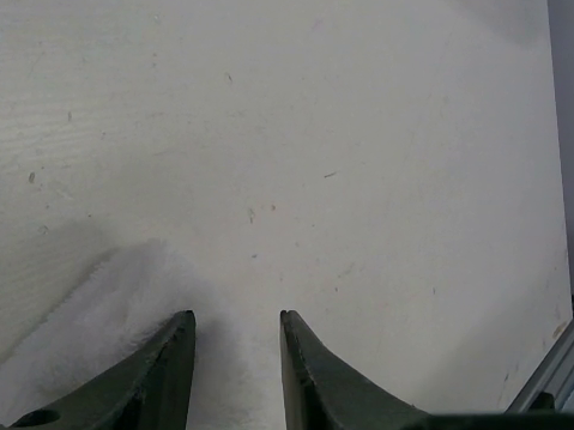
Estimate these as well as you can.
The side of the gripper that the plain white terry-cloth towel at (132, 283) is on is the left.
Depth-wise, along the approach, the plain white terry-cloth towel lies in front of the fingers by 3.2 centimetres.
